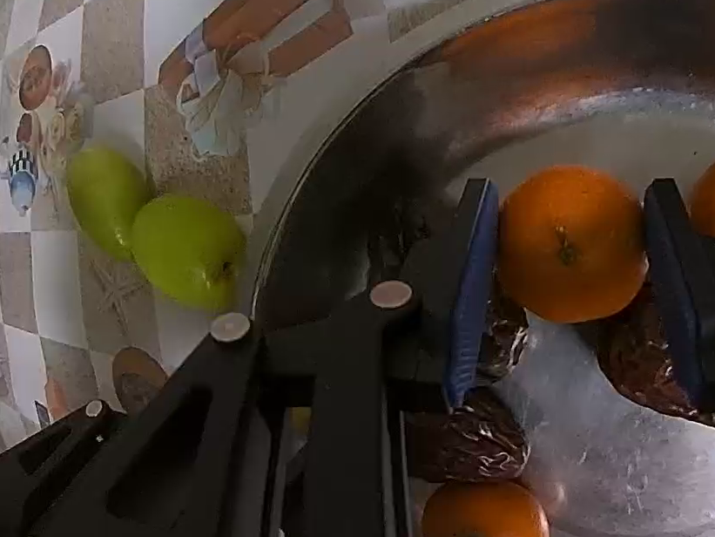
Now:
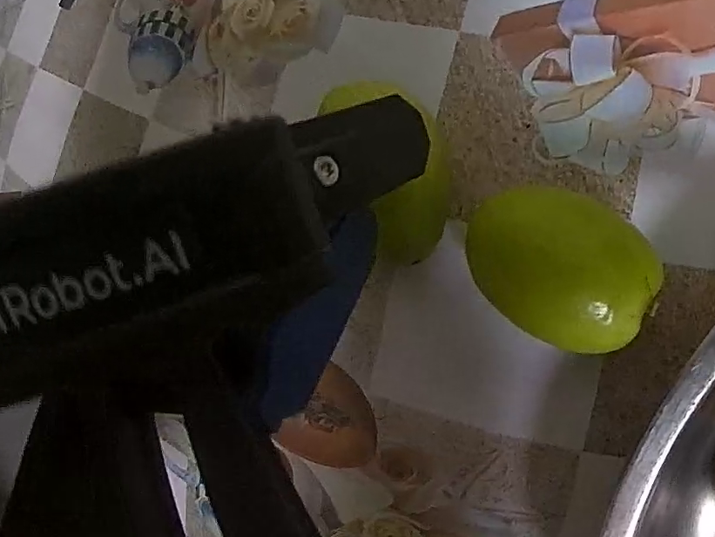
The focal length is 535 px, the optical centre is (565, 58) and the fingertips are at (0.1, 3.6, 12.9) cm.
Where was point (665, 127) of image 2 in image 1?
[255, 104]
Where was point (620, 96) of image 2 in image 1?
[226, 93]
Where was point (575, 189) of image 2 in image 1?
[215, 174]
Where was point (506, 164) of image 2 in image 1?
[181, 171]
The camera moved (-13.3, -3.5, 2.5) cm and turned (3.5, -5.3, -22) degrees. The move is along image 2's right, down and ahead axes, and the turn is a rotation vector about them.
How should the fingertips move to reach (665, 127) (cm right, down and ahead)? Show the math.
In image 1: (255, 104)
Lens distortion: too large to triangulate
Estimated depth ≈ 16.4 cm
Right of the camera = (x - centre x) · depth / focal length = (665 - 565) · 16.4 / 535 = 3.1 cm
Down from the camera = (y - centre y) · depth / focal length = (127 - 58) · 16.4 / 535 = 2.1 cm
Offset = (right, down, depth) - fingertips = (3.1, 2.1, 16.4) - (0.1, 3.6, 12.9) = (3.0, -1.5, 3.5) cm
Between the fingers? no
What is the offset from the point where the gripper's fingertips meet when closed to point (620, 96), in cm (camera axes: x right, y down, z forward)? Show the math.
In image 1: (226, 93)
Lens distortion: too large to triangulate
Estimated depth ≈ 16.9 cm
Right of the camera = (x - centre x) · depth / focal length = (620 - 565) · 16.9 / 535 = 1.7 cm
Down from the camera = (y - centre y) · depth / focal length = (96 - 58) · 16.9 / 535 = 1.2 cm
Offset = (right, down, depth) - fingertips = (1.7, 1.2, 16.9) - (0.1, 3.6, 12.9) = (1.6, -2.4, 4.0) cm
Between the fingers? no
